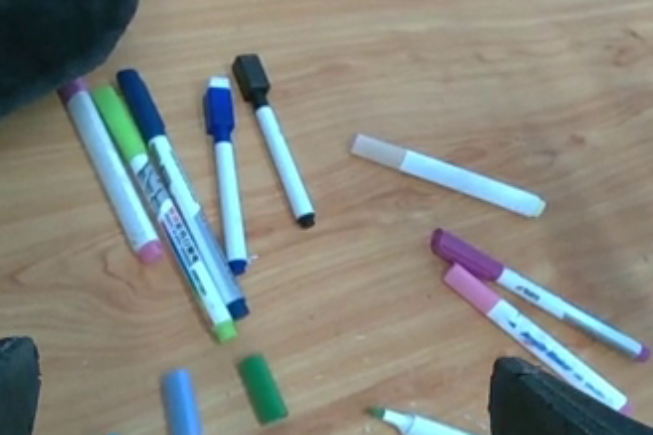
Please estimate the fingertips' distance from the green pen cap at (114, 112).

26.4 centimetres

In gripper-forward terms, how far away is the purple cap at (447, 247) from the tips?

19.7 centimetres

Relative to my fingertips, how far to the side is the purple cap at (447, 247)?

9.5 centimetres right

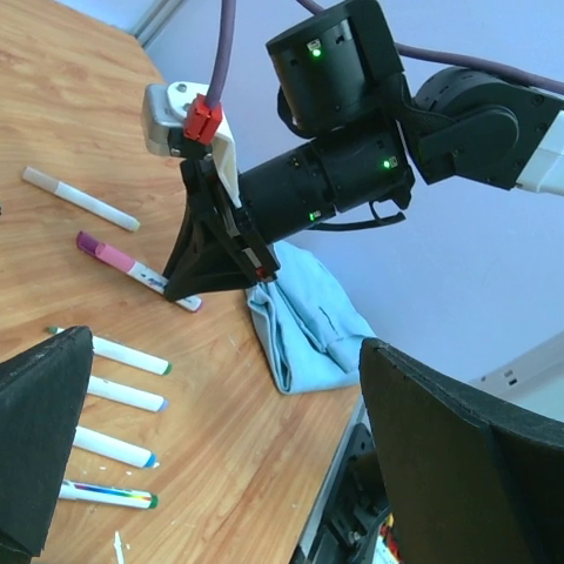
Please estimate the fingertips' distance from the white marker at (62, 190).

31.9 centimetres

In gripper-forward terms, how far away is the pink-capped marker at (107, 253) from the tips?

19.7 centimetres

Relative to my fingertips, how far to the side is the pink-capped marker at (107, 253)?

10.7 centimetres left

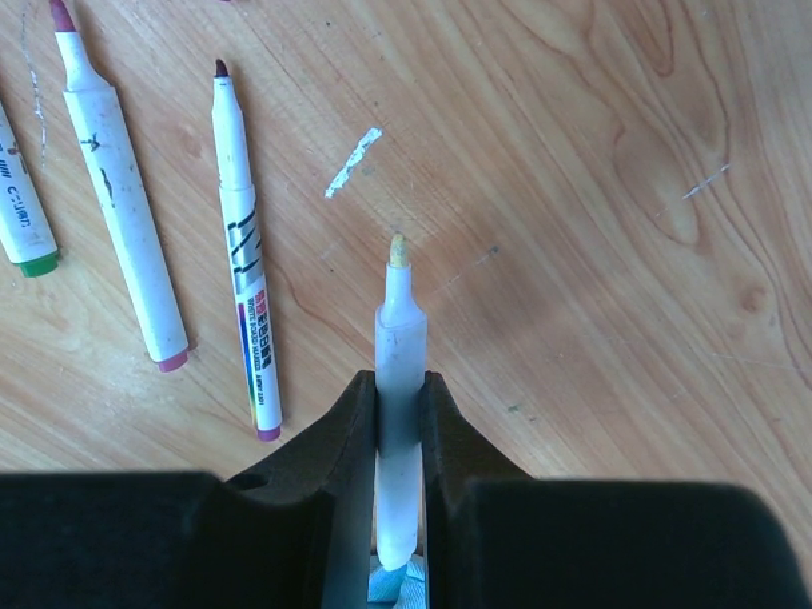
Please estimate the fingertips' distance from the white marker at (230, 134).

8.4 centimetres

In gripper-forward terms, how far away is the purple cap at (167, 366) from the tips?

2.2 centimetres

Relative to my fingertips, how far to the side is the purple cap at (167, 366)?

8.3 centimetres left

